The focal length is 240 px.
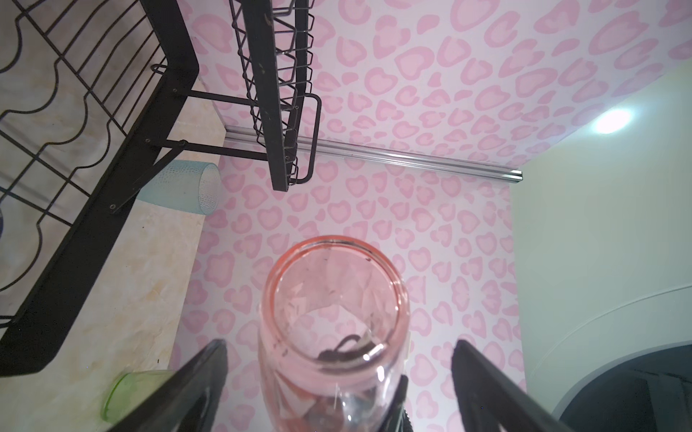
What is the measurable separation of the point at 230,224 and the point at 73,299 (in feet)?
1.517

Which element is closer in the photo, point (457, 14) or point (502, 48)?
point (457, 14)

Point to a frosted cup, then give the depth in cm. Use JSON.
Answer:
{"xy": [179, 191], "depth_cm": 35.1}

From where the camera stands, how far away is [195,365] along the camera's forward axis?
78 mm

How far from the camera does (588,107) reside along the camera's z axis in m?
0.561

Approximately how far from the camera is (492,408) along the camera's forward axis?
7.1 cm

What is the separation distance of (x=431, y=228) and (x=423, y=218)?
3.7 cm

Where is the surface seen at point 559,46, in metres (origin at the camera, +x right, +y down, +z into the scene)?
(0.411, -0.292, 0.445)

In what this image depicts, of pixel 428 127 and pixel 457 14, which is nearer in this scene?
pixel 457 14

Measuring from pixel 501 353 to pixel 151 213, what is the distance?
92.7cm

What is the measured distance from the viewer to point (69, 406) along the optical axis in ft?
1.023

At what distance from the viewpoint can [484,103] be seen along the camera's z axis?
0.575 m

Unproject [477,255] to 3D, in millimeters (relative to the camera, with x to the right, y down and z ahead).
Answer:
(443, 117, 757)

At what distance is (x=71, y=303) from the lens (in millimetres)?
234

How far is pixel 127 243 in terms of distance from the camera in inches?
14.87

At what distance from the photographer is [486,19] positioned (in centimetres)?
41.1

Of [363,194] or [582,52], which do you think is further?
[363,194]

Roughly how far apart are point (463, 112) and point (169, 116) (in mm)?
623
